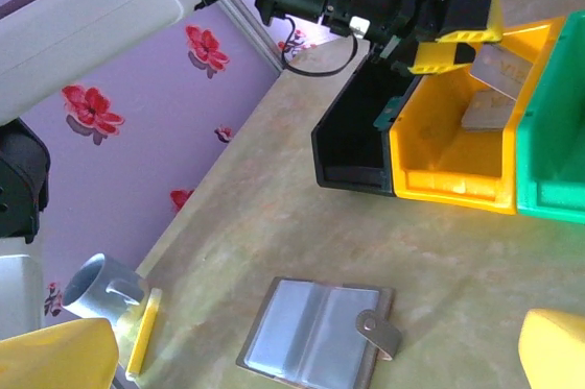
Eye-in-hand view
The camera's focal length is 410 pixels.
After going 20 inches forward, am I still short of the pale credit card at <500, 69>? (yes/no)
no

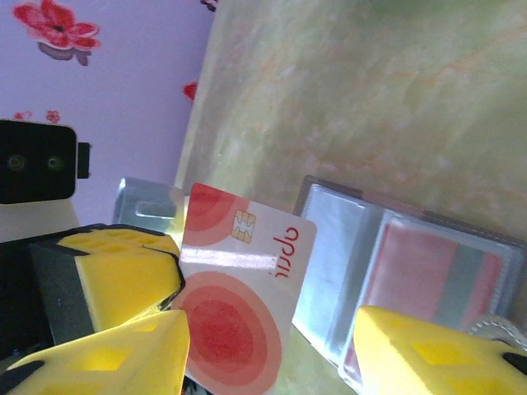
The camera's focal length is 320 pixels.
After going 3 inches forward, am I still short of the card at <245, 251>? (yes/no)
no

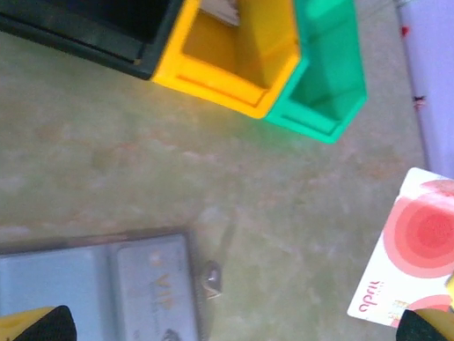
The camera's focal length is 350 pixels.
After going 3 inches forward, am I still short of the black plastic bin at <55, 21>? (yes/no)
yes

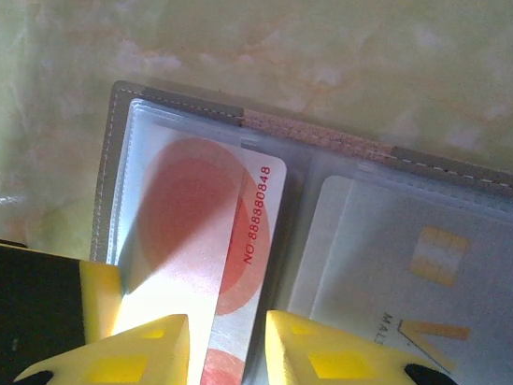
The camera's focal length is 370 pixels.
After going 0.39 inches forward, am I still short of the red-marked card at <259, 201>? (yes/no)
yes

